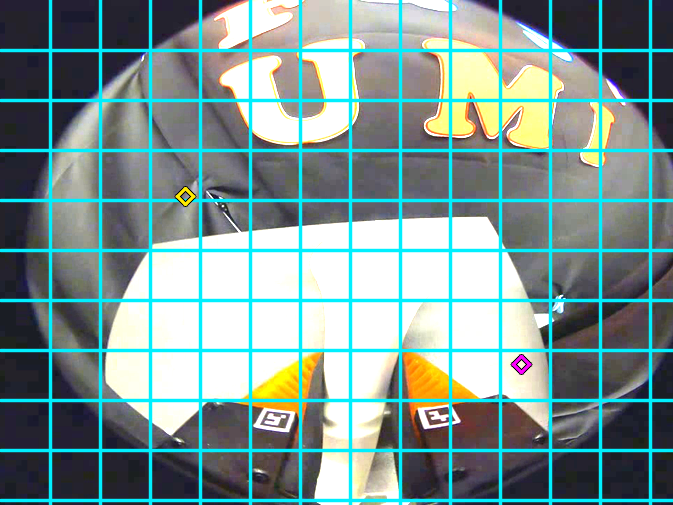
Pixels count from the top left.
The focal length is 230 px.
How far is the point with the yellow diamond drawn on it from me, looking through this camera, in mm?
about 611 mm
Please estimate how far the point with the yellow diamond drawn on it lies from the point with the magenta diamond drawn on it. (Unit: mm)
about 860 mm
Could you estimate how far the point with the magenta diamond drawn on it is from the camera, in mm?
about 102 mm
